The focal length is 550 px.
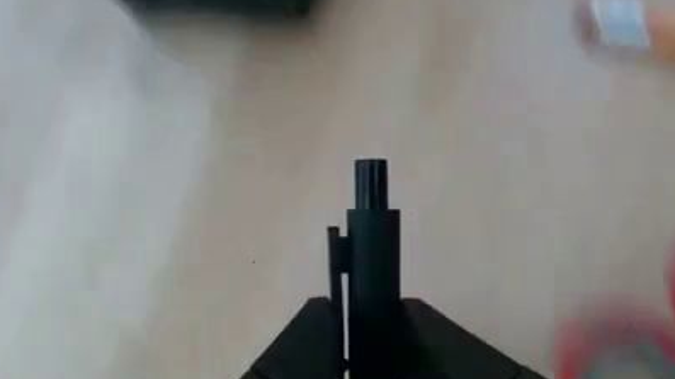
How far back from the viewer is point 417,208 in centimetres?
17.8

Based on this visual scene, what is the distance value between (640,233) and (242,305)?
0.12m

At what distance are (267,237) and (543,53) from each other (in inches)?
4.31

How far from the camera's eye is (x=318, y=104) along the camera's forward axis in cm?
20.8

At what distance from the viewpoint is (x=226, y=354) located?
0.18 metres

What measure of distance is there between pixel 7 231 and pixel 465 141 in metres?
0.21

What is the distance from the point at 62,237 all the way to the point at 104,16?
119 mm

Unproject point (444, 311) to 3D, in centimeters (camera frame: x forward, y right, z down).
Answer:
(16.2, 3.1, 3.6)

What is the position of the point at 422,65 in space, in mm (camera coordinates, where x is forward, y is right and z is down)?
(197, 29, -43)

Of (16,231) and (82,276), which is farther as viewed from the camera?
(16,231)

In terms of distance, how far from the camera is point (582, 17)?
0.18 metres

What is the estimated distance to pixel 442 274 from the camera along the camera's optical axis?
0.17 metres

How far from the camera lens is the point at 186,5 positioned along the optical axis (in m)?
0.26

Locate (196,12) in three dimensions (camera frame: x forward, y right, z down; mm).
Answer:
(254, -65, -81)

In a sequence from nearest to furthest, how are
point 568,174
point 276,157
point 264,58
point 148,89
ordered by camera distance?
point 568,174, point 276,157, point 264,58, point 148,89

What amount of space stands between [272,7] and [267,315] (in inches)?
4.96

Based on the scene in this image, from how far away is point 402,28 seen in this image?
207 mm

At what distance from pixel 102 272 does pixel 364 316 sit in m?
0.16

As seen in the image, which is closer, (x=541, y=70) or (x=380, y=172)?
(x=380, y=172)

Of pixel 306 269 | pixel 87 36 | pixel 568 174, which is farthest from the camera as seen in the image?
pixel 87 36

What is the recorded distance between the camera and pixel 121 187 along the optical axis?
9.10 inches

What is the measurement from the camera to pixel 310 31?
22.3cm

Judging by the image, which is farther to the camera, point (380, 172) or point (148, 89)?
point (148, 89)
